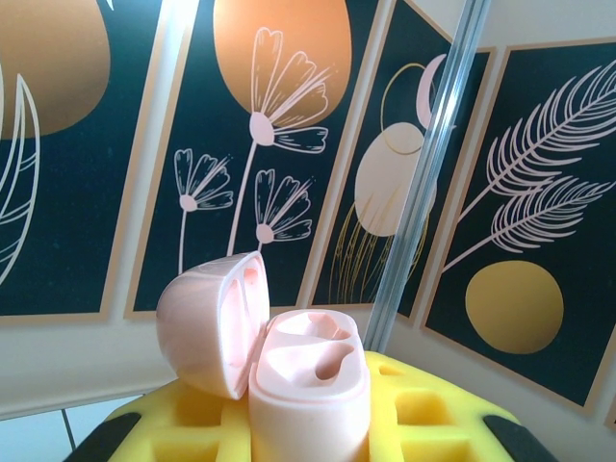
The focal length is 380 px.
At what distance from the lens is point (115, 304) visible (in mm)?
514

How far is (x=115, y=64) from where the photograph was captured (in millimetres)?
439

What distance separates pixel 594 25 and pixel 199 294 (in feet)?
2.93

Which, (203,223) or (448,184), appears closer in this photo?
(203,223)

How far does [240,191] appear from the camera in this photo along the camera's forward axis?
1.944ft

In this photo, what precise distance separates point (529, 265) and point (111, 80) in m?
0.74

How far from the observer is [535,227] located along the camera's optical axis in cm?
71.0

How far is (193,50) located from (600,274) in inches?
28.45

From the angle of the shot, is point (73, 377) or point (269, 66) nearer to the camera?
point (73, 377)

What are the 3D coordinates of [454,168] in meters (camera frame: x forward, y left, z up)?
(0.840, -0.329, 0.142)

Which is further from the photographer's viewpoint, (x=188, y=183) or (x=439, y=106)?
(x=439, y=106)

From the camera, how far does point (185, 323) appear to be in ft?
0.21

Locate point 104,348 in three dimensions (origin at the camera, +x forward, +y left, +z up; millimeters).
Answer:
(519, 277, -159)

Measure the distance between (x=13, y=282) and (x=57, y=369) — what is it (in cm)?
13.1

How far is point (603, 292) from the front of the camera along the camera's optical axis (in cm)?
62.8

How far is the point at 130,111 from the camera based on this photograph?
463 millimetres

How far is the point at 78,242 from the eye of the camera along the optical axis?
0.47 meters

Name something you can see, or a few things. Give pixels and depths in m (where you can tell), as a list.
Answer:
- metal post (428,173): 0.862 m
- pale pink charging case (308,385)
